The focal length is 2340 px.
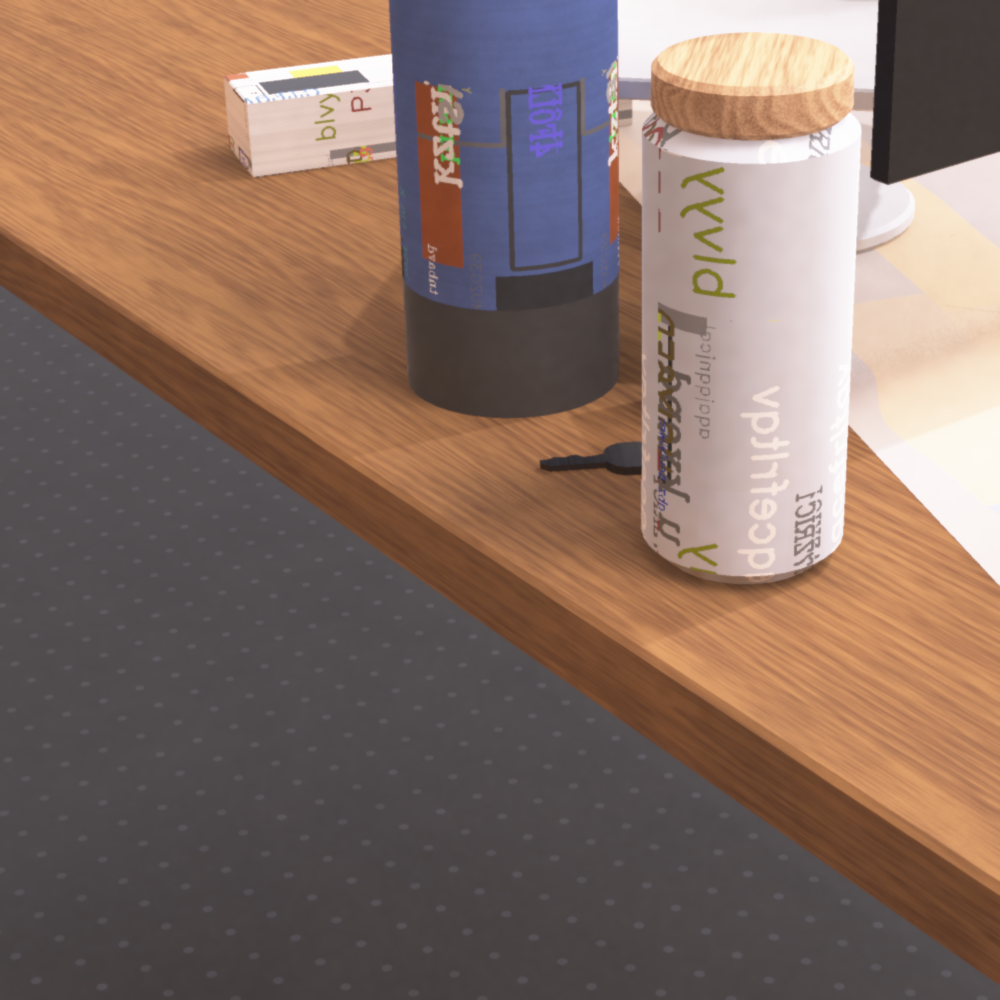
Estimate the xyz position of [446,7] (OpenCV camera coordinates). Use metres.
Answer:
(-0.017, -0.157, 0.745)

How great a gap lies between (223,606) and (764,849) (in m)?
0.54

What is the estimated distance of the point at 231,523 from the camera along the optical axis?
2.06m

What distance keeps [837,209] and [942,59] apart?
0.10m

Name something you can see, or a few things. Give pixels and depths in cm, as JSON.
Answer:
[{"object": "key", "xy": [610, 459], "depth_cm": 76.8}]

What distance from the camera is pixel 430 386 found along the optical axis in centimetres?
81.5

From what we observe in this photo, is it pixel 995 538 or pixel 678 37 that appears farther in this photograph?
pixel 678 37

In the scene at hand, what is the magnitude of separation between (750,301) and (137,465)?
1573 mm

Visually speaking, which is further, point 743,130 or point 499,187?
point 499,187

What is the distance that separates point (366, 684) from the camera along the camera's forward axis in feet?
5.95

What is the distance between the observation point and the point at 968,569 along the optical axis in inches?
27.63

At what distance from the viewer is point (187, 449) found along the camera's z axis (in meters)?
2.20

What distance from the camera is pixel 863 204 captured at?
961mm

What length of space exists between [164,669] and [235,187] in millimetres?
873

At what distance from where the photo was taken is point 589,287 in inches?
31.30

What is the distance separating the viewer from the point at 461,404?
0.81 metres

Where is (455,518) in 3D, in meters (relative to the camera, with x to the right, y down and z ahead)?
(-0.014, 0.006, 0.740)

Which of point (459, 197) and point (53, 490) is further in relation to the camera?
point (53, 490)
